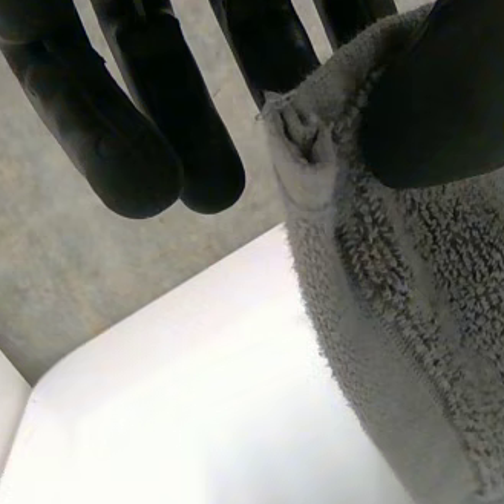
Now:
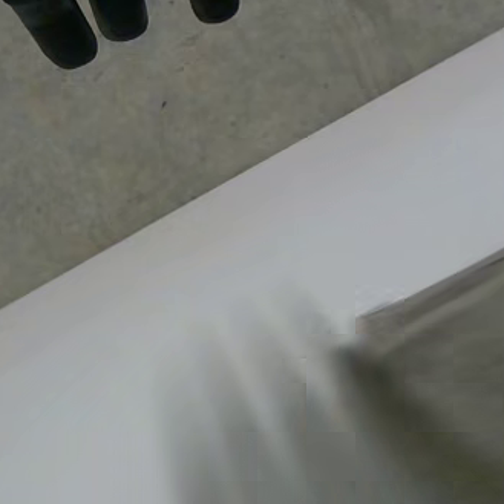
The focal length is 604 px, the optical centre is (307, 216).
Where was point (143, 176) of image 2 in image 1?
[256, 187]
